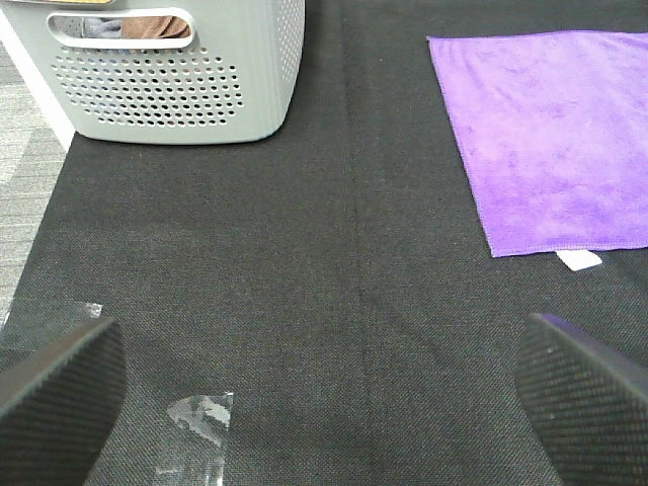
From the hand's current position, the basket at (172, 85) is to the left.
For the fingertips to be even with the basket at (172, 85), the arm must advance 0.334 m.
